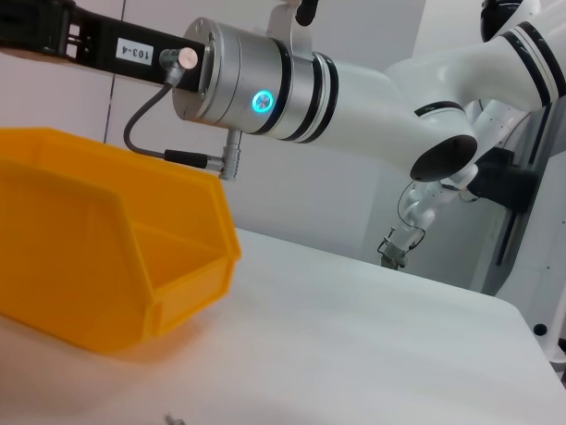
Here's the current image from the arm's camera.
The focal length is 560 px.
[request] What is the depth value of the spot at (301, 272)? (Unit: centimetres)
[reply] 65.1
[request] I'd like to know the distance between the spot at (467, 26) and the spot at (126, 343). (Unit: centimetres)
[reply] 211.4
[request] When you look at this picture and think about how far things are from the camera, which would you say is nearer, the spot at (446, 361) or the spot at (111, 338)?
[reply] spot at (111, 338)
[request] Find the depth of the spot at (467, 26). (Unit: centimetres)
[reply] 216.2
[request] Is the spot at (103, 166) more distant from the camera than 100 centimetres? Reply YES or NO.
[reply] NO
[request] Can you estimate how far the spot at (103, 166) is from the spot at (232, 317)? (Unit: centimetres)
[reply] 17.5
